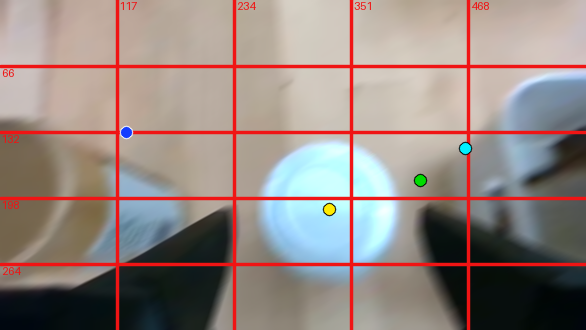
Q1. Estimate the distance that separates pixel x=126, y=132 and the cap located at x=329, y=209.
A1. about 19.0 centimetres

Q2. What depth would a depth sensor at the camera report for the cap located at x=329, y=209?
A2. about 10.0 centimetres

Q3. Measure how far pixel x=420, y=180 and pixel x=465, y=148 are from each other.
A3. about 3.8 centimetres

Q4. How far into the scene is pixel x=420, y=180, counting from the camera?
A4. about 20.8 centimetres

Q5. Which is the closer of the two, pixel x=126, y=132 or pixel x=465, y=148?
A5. pixel x=465, y=148

